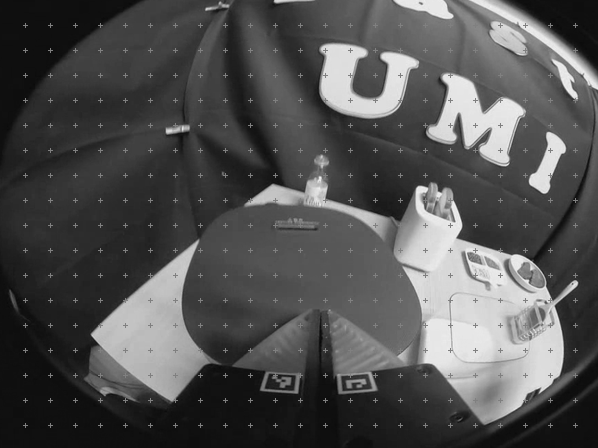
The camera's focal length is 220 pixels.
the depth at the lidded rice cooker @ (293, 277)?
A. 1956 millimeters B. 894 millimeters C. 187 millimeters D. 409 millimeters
C.
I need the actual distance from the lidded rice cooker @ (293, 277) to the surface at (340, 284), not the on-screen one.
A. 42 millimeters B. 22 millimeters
A.
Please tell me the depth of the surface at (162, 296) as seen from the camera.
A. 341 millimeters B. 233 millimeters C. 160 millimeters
A.
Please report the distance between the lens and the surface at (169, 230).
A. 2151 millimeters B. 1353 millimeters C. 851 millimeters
C.
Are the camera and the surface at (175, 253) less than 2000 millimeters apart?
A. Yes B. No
A.
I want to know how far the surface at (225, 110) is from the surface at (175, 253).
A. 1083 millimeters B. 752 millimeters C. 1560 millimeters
B.
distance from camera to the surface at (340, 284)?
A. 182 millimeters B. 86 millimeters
A.
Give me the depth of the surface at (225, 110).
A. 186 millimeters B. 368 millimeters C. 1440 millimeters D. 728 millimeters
D.
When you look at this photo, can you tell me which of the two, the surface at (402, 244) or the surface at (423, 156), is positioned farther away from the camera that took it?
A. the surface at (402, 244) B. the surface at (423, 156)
B.
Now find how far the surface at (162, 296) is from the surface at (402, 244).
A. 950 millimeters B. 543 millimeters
B.
